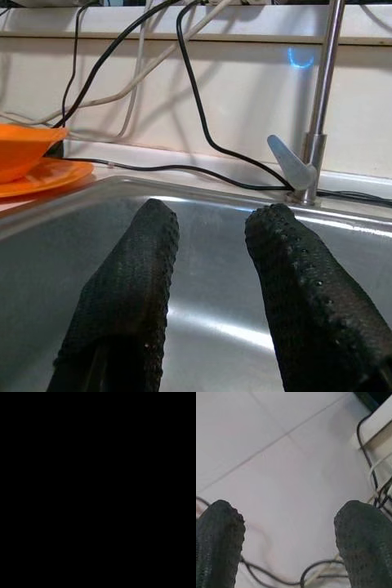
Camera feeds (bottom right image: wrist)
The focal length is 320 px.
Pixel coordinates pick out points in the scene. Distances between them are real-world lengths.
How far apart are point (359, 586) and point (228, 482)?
1.975 ft

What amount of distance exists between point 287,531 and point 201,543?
1.955ft

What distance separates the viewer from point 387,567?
7.0 centimetres

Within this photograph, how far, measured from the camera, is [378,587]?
0.072m

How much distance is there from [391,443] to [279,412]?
0.933ft

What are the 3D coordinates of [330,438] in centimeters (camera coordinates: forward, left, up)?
(82.8, -9.2, 13.1)

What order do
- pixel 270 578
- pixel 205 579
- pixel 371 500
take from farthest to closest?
pixel 371 500, pixel 270 578, pixel 205 579

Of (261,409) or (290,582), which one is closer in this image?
(290,582)

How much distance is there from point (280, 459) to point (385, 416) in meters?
0.253

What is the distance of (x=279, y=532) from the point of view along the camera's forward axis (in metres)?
0.657

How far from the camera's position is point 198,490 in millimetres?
629

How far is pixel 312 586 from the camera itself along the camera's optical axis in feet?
2.053

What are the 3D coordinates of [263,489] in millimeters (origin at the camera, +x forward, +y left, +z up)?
(692, 67, 1)

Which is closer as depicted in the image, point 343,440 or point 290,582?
point 290,582

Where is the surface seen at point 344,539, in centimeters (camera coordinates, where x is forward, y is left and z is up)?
(9.8, -1.5, -1.5)

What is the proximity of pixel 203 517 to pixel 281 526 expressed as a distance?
0.579 metres

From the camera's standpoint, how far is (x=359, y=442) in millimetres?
811

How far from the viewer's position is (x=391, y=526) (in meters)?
0.084

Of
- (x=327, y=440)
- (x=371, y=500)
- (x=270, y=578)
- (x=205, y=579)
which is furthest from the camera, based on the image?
(x=327, y=440)

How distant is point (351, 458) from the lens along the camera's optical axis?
2.699 ft

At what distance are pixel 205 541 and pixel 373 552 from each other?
4.0 centimetres

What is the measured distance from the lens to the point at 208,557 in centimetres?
7.0
